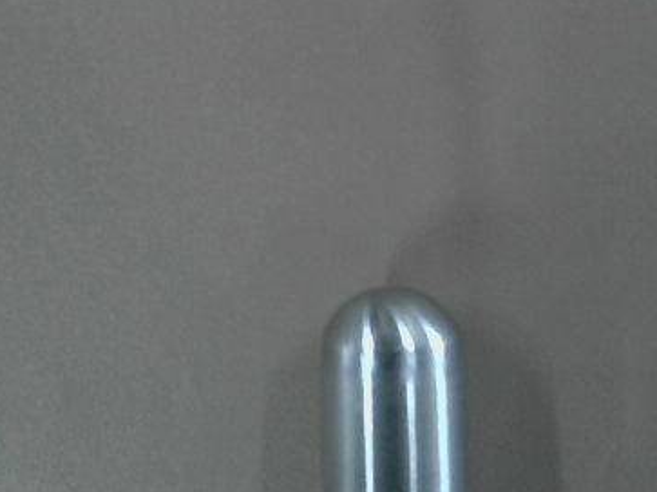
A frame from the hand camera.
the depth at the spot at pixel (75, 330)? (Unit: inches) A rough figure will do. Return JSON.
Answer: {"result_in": 7}
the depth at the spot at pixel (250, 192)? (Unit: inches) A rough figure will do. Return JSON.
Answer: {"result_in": 6}
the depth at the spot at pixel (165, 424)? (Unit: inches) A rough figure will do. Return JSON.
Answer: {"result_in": 7}
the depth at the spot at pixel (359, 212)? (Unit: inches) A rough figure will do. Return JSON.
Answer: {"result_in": 6}
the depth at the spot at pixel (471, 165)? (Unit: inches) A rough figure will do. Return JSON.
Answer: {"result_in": 6}
